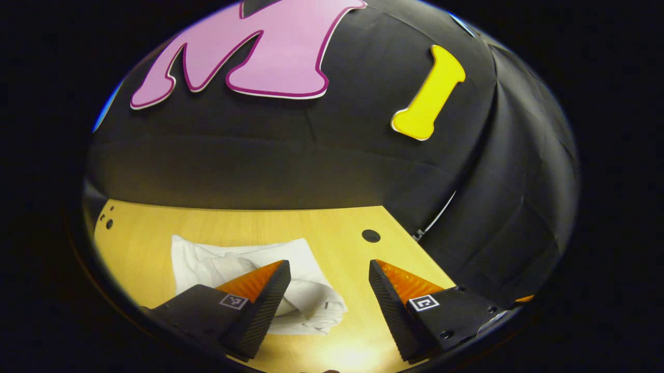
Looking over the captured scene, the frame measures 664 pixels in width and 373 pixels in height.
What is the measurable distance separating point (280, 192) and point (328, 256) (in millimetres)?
203

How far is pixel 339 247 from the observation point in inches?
15.01

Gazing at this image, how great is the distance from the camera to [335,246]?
0.382m

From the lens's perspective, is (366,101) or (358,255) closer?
(366,101)

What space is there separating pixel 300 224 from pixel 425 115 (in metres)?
0.435

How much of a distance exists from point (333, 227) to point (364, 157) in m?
0.224

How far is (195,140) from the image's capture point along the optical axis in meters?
0.211

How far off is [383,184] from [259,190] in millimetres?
338

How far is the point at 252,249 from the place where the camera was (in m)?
0.278

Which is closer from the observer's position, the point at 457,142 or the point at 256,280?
the point at 256,280

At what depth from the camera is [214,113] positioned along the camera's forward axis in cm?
18.9

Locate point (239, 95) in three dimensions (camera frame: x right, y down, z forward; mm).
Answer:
(-138, -162, 183)

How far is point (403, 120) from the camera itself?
29.7 cm

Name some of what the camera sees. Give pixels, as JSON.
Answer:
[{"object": "trousers", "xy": [303, 290]}]

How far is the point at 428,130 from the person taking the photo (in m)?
0.333

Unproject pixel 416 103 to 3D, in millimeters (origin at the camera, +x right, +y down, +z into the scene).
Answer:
(176, -204, 267)

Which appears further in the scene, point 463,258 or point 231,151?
point 463,258

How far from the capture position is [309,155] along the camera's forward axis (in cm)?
32.0
